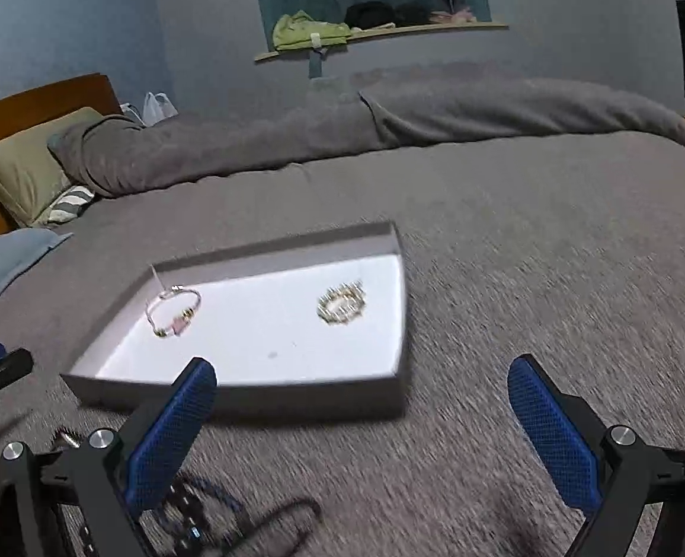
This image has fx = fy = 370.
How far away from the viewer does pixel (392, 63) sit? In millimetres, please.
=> 1945mm
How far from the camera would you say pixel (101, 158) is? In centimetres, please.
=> 94.9cm
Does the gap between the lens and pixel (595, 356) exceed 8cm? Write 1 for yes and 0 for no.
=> 1
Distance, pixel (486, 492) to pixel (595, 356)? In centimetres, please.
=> 11.3cm
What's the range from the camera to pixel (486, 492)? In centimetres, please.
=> 13.9cm
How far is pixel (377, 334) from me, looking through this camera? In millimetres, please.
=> 260mm
